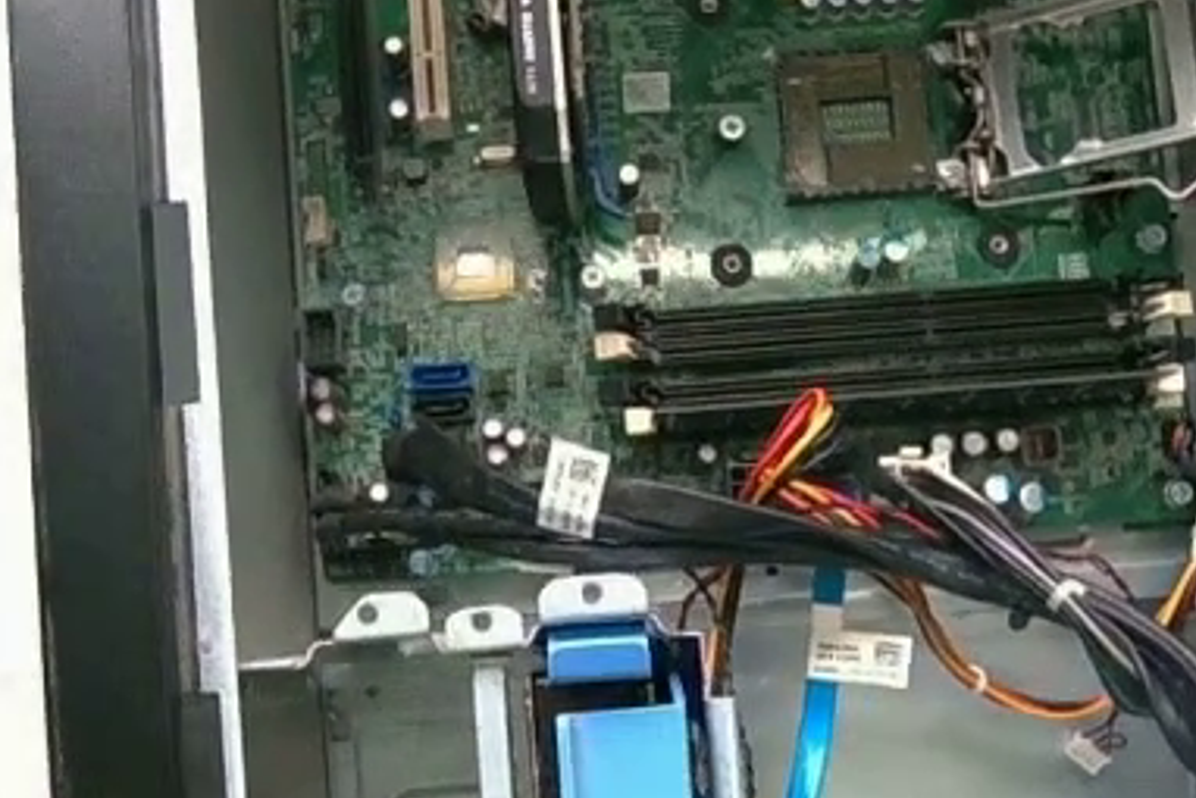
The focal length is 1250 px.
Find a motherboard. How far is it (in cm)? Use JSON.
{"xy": [665, 142], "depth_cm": 34.7}
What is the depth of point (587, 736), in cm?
19.9
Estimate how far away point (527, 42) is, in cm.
27.7
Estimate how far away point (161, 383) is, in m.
0.189
